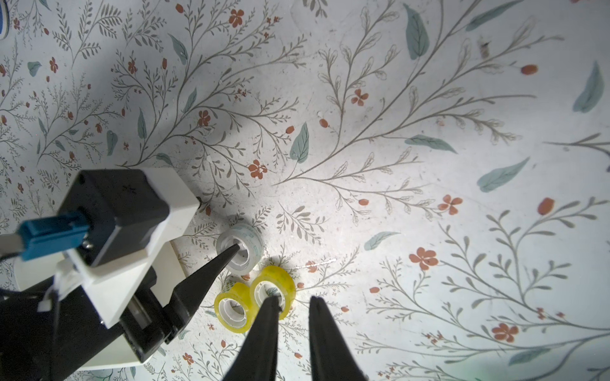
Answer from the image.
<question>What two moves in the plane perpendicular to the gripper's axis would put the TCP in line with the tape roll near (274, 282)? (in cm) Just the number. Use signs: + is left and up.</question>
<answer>(2.3, -8.6)</answer>
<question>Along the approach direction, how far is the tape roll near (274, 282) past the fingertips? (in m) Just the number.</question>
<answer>0.087</answer>
